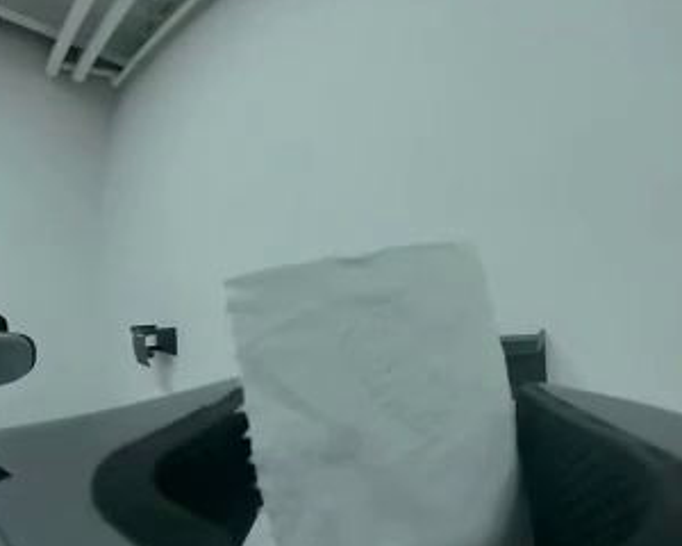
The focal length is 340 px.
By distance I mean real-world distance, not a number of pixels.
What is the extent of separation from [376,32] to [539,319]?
671 millimetres

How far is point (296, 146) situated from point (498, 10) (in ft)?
1.75

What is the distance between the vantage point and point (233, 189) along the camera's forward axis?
0.94m

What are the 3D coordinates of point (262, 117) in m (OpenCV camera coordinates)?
(-0.225, -0.413, 0.878)

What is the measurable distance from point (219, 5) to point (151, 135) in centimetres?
62.2

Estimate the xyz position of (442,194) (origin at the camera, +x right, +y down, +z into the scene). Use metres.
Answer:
(0.169, -0.131, 0.550)

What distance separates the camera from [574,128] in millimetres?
406

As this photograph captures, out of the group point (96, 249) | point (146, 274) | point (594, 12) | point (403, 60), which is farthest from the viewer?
point (96, 249)

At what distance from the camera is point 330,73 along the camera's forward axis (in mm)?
723

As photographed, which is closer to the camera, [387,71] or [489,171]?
[489,171]

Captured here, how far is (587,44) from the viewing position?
37.7 cm

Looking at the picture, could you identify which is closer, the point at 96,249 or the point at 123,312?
the point at 123,312

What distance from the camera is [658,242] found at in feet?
1.12

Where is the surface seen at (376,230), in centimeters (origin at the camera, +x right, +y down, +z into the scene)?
(6.5, -7.8, 63.8)

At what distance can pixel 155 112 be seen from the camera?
54.41 inches

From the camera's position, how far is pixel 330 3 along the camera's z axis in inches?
29.09

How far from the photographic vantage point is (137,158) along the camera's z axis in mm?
1465

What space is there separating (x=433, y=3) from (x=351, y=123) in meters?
0.31

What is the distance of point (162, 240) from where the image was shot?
122.4cm

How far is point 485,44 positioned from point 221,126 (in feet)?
2.69

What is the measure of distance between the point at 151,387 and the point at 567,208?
4.815 feet

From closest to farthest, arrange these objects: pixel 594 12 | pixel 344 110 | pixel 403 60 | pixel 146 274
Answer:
pixel 594 12 → pixel 403 60 → pixel 344 110 → pixel 146 274

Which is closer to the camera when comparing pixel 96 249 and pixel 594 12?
pixel 594 12
